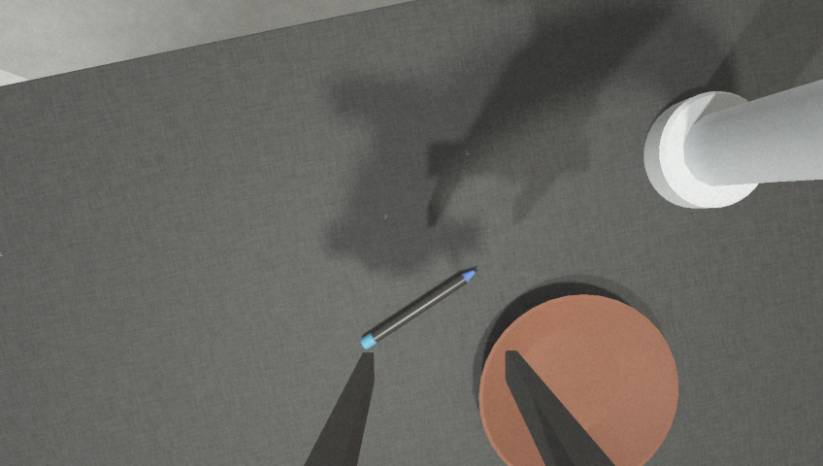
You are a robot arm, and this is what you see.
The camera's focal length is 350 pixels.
(1) Which way, and how far, should the hand shift sideways to be centered on the pen near (416, 309), in metres?
Solution: left by 0.010
(2) Which way, and how far, should the hand shift sideways to be centered on the plate near (587, 376), in metres?
Solution: right by 0.134
(3) Which way, and how far, should the hand shift sideways to be centered on the surface at (53, 196), in metres?
Solution: left by 0.294
(4) Which way, and how far, should the hand shift sideways to be centered on the surface at (353, 290), in metres?
Solution: left by 0.061
(5) Which way, and how far, should the hand shift sideways to be centered on the surface at (624, 28), in metres?
Solution: right by 0.157
(6) Depth to the plate near (587, 376), please. (Unit: metres)
Solution: 0.291
